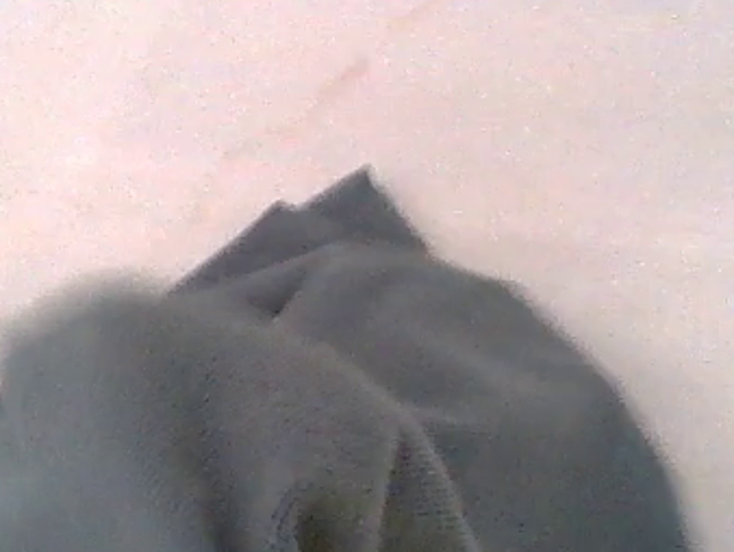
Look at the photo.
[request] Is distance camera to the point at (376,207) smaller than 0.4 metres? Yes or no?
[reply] Yes
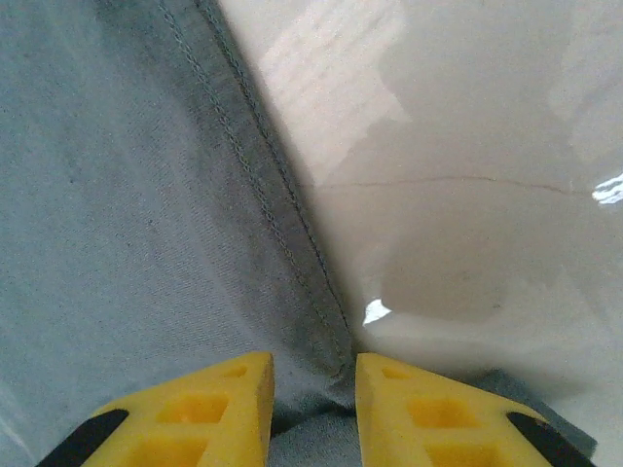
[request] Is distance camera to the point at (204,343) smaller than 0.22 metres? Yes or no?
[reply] Yes
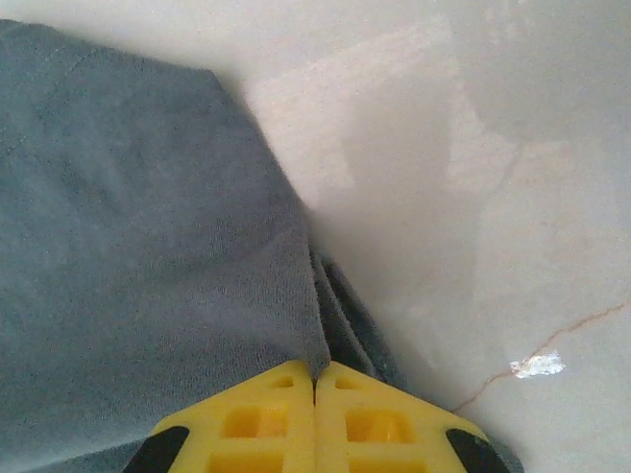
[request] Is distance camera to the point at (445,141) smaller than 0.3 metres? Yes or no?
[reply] Yes
